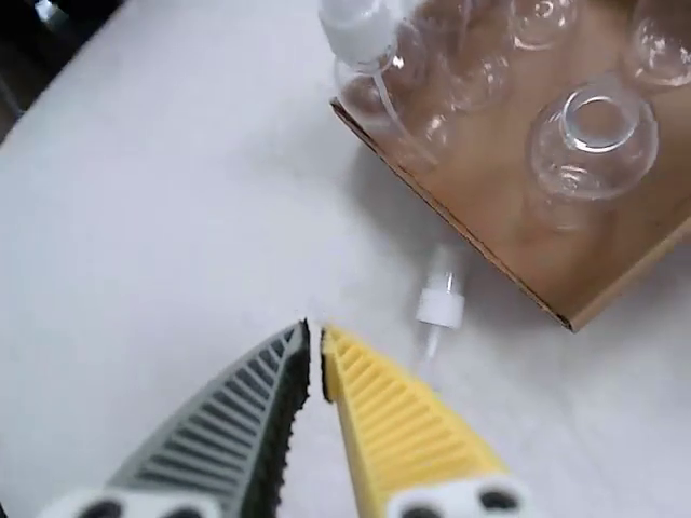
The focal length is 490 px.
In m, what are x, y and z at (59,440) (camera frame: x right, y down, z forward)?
(-0.201, 0.127, 0.343)

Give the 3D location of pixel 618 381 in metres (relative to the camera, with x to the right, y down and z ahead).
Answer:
(0.129, 0.058, 0.232)

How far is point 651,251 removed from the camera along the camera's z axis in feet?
0.615

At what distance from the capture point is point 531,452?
24.1 centimetres

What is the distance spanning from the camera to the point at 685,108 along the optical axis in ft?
0.778

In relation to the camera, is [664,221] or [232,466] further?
[664,221]

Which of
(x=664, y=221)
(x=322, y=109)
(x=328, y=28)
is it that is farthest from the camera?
(x=322, y=109)

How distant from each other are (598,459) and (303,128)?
244 mm

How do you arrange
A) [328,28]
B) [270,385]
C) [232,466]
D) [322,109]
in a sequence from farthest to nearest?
[322,109], [328,28], [270,385], [232,466]

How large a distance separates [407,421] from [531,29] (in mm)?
241

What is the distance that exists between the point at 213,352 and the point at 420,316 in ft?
0.447

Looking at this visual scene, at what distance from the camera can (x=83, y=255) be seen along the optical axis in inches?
14.18

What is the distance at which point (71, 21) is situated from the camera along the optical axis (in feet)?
1.975

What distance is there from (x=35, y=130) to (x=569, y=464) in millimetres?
447

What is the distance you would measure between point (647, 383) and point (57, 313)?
37.7 cm

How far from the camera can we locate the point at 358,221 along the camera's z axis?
28.8 cm

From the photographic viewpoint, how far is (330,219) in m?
0.294

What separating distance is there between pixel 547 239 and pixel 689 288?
0.216 ft

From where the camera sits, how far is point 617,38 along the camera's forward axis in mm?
252

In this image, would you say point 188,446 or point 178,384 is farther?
point 178,384

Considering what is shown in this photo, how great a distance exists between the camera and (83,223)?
365mm

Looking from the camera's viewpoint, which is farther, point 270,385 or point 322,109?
point 322,109

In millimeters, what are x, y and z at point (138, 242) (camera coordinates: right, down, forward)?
(-146, -12, 344)
